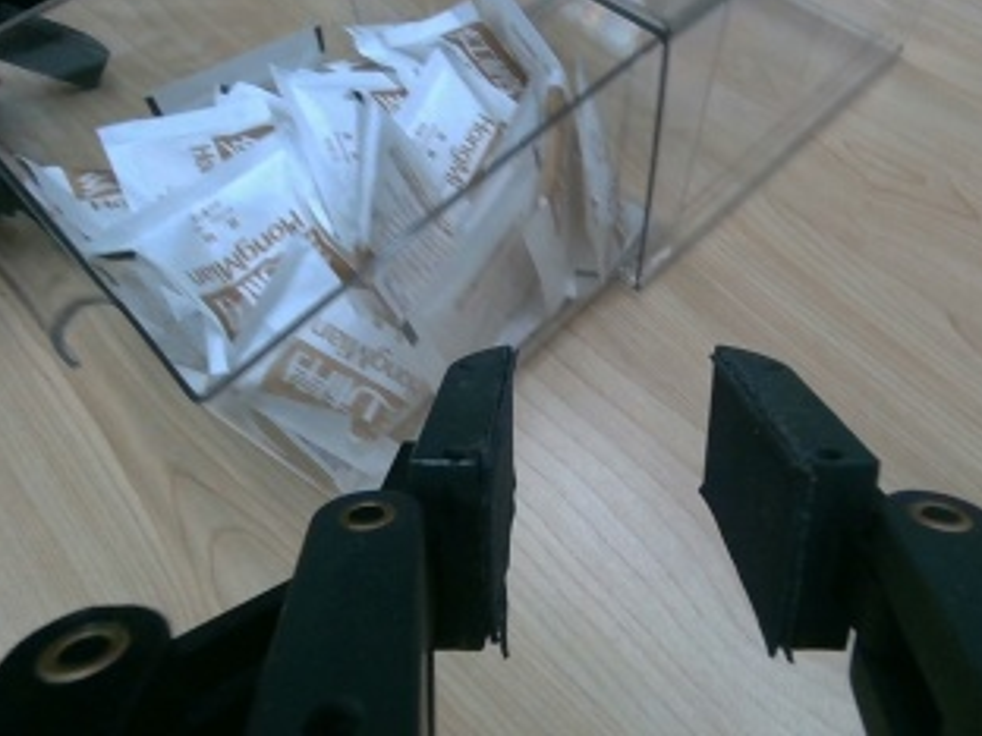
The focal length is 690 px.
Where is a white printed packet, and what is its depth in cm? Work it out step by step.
Position in the image: (165, 149)
Edges: (114, 172), (265, 102)
Size in the image = sqrt((265 - 114)**2 + (172 - 102)**2) = 166 px
Real size ~ 5.1 cm
Depth = focal length * real size / size in the image = 690 * 5.1 / 166 = 21.2 cm
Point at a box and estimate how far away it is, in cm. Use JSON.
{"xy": [712, 67], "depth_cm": 19.3}
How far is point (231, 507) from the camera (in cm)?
22.4
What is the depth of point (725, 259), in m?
0.265
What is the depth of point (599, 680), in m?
0.196
